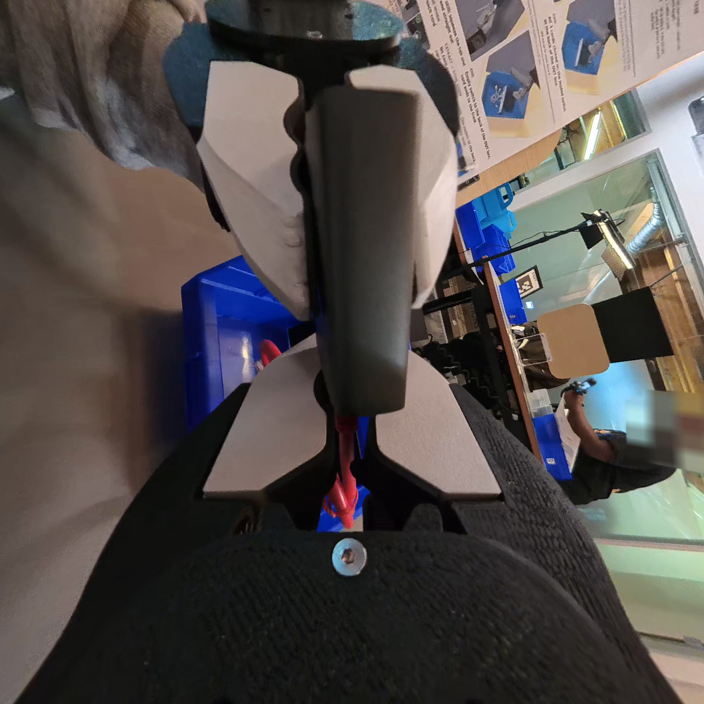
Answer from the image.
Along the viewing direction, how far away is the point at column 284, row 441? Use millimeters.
75 mm

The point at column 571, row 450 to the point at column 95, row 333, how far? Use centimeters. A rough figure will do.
180 cm

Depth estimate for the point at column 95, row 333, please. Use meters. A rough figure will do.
0.21 m

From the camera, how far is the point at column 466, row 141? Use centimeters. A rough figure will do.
48 cm

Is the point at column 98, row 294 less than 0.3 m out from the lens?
Yes

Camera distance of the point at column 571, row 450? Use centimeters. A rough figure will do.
142 cm

